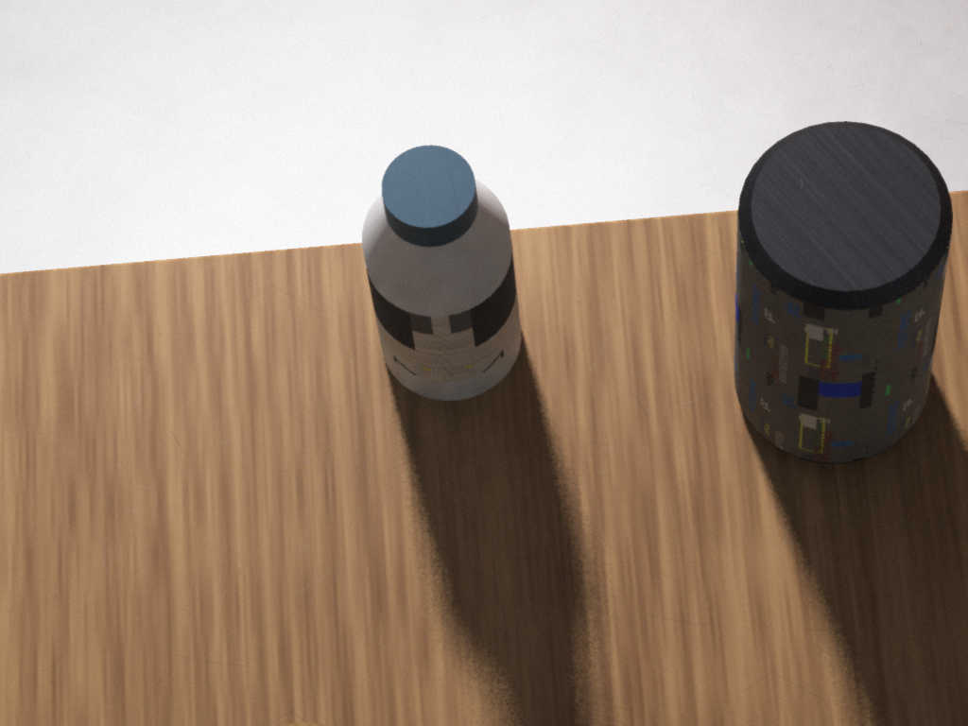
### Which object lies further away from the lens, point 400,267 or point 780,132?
point 780,132

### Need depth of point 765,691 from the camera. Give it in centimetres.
106.2cm

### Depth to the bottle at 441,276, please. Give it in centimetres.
104.4cm

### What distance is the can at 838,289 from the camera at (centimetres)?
98.9cm

